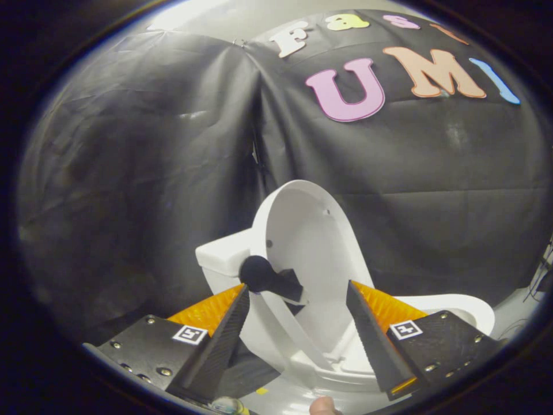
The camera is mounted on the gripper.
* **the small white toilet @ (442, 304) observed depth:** 27.5 centimeters
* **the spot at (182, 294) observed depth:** 48.3 centimeters
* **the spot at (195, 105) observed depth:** 59.9 centimeters
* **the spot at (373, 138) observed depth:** 59.3 centimeters
